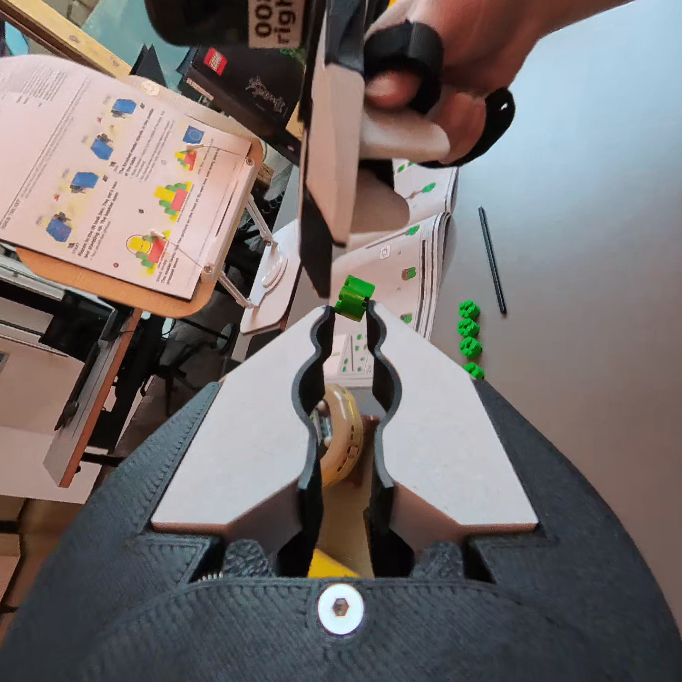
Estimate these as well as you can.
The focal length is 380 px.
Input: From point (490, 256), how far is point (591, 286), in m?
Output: Best guess: 0.10 metres.
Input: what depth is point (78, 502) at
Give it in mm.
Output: Around 3914 millimetres.
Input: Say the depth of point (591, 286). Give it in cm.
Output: The camera is 27 centimetres from point (591, 286).
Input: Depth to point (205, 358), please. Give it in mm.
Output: It's about 3044 millimetres away.
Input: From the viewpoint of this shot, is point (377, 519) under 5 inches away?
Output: yes
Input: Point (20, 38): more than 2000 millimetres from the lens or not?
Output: yes
